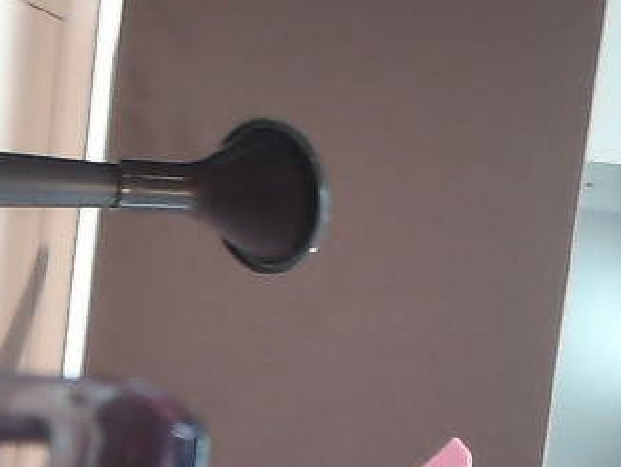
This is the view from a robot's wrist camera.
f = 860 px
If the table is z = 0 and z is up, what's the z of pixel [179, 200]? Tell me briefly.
It's 0.197m up.
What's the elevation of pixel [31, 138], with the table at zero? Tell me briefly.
Its height is 0.000m.
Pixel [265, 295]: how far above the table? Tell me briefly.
It's 0.146m up.
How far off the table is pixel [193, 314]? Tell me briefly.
Its height is 0.095m.
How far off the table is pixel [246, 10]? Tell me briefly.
Its height is 0.111m.
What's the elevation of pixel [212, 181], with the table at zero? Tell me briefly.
Its height is 0.205m.
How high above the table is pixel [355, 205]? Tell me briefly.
It's 0.201m up.
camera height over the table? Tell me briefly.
The camera is at 0.301m.
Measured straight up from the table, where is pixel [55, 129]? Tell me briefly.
Its height is 0.000m.
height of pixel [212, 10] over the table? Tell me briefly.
It's 0.087m up.
